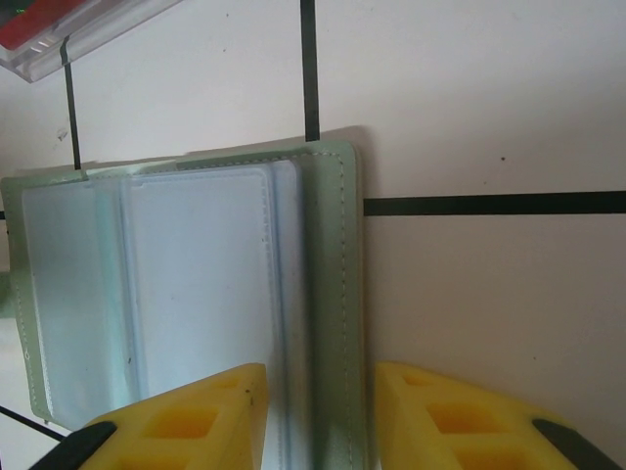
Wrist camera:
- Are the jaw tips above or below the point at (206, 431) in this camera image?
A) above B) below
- A)
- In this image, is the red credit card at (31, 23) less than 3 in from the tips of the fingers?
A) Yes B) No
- B)
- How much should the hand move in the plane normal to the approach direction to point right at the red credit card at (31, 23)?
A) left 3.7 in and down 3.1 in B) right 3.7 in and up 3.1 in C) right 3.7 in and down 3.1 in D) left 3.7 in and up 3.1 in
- D)
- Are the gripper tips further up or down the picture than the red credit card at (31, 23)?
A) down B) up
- A)
